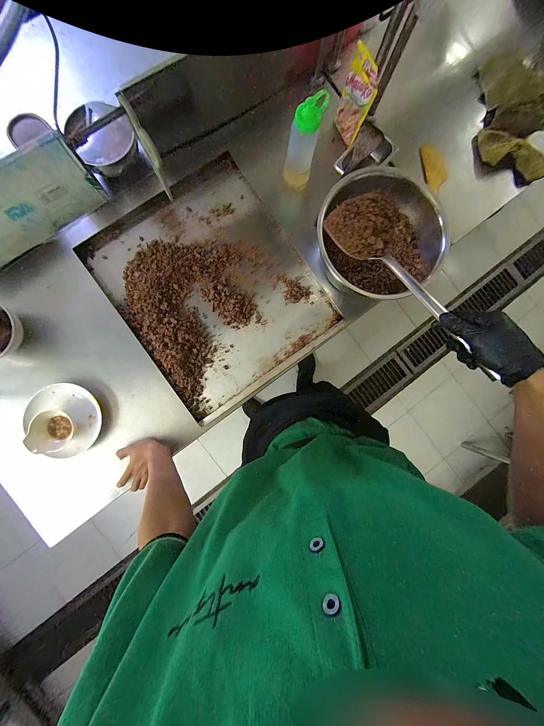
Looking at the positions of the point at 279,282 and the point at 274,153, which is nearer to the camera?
the point at 279,282

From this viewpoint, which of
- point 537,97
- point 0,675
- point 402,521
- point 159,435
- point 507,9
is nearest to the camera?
point 402,521

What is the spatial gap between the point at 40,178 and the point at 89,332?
421mm

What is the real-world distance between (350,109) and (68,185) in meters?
0.776

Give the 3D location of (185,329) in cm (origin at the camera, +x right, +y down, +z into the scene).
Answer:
(-24.6, -9.6, 66.6)

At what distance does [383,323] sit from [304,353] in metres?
1.188

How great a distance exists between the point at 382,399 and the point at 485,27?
178.9 cm

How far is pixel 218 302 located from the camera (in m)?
0.681

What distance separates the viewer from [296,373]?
1.515m

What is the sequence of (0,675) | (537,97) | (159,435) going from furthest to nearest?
(0,675) → (537,97) → (159,435)

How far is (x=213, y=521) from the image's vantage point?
322mm

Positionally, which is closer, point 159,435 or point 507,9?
point 159,435

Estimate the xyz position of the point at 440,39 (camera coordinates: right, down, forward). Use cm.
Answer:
(63.0, -120.6, 87.8)

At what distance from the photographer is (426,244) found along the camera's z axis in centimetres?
66.6

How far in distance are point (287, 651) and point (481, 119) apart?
55.28 inches

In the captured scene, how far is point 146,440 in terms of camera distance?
652mm

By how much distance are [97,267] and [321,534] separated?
827mm

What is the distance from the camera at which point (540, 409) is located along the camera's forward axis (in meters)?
0.312

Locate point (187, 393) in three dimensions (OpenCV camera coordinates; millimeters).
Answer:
(-238, 86, 664)

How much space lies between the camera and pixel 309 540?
22.3 centimetres

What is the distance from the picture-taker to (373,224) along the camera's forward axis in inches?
17.46

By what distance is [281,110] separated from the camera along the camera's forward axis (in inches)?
31.51

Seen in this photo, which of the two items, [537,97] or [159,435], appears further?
[537,97]
